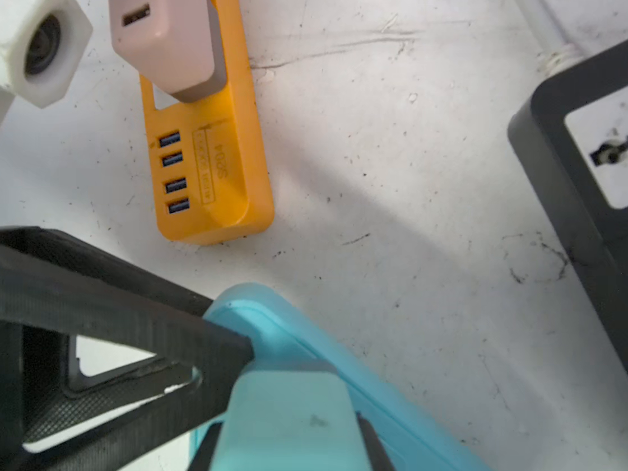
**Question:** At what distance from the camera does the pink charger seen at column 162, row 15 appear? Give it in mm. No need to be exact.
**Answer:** approximately 128 mm

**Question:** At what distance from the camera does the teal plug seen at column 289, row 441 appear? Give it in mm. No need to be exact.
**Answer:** approximately 60 mm

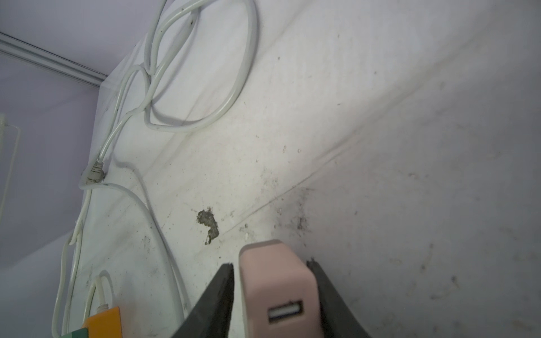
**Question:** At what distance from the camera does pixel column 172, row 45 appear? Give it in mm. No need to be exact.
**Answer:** approximately 249 mm

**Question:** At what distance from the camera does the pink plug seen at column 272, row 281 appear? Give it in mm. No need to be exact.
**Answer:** approximately 67 mm

